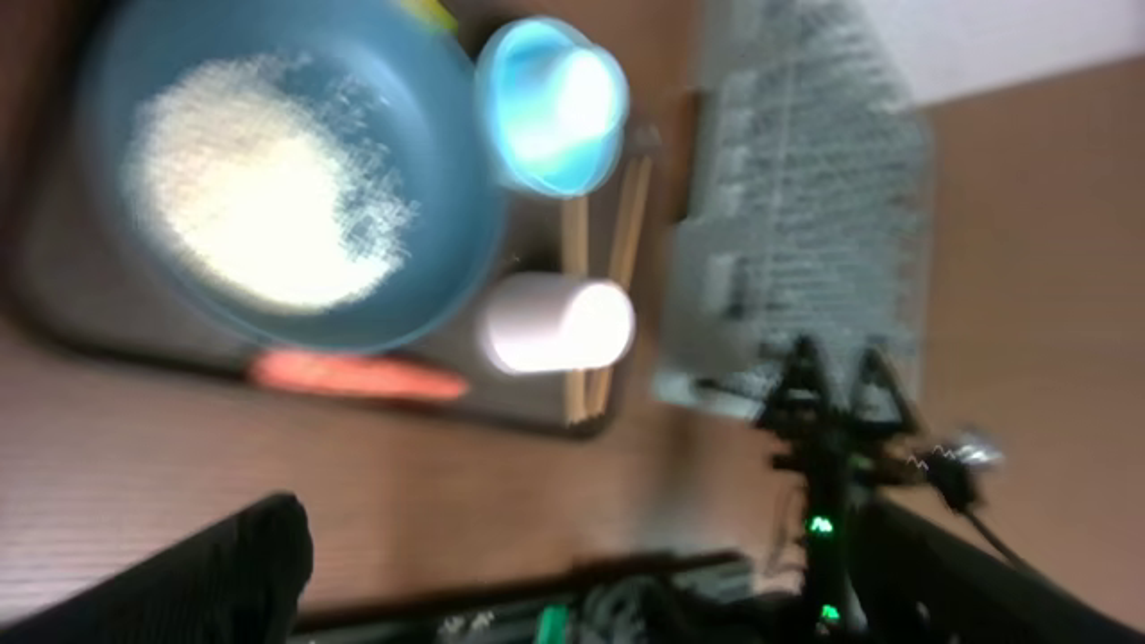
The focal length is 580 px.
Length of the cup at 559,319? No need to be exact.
~112 mm

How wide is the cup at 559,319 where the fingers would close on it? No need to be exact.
~66 mm

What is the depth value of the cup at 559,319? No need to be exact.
~377 mm

